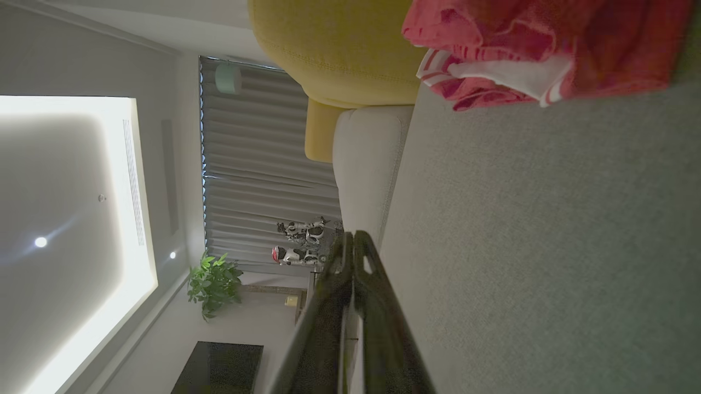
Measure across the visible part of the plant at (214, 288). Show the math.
True span ≈ 73.9 cm
Edge pixels: (213, 316), (216, 260)
Span in the image = sqrt((216 - 213)^2 + (316 - 260)^2) = 56 px
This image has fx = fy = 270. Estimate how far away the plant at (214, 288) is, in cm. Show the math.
Depth = focal length * true span / span in the image = 270 * 73.9 / 56 = 356.3 cm
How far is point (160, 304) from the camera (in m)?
3.492
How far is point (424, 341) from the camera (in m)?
0.260
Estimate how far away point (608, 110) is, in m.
0.121
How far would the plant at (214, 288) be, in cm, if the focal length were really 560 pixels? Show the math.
Depth = focal length * true span / span in the image = 560 * 73.9 / 56 = 739.0 cm
